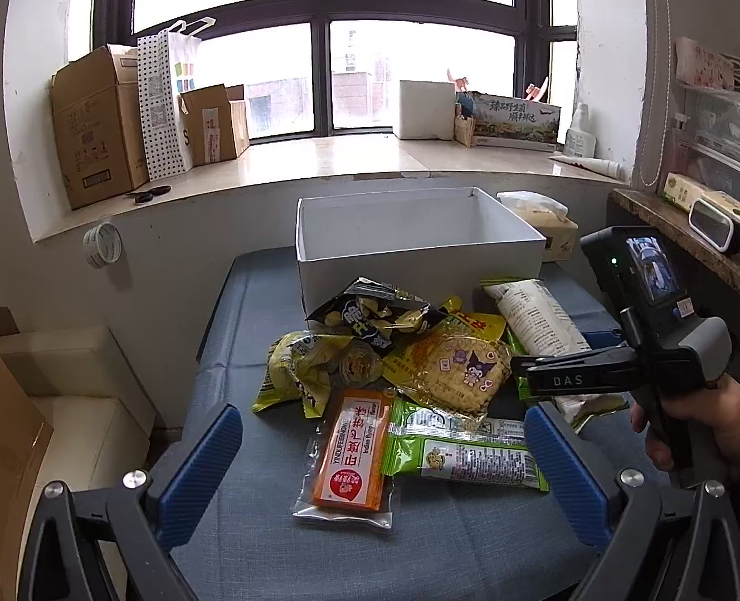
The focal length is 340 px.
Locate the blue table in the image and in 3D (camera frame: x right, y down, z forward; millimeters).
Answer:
(420, 561), at (36, 194, 200)

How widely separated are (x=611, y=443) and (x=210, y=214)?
2.248ft

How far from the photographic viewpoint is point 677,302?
0.513 feet

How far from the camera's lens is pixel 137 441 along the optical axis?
0.688 metres

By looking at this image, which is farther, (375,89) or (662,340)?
(375,89)

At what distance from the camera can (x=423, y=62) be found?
37.03 inches

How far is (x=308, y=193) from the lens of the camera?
579 mm

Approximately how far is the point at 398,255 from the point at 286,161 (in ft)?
1.612

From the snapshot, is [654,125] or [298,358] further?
[654,125]

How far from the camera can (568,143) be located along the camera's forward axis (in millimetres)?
780

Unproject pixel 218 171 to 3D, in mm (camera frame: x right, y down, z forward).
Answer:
(-346, -291, 686)

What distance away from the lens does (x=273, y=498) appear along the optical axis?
0.809 feet

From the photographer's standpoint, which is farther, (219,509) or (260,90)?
(260,90)

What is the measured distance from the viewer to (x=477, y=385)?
29.4 cm

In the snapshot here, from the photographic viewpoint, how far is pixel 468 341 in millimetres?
321

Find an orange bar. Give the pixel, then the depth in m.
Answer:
(351, 455), 0.269 m

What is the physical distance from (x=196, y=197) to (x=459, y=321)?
0.496 m

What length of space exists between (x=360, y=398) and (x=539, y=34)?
50.65 inches

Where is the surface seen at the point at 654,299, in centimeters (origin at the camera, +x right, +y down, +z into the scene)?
(16.5, -0.1, 14.9)
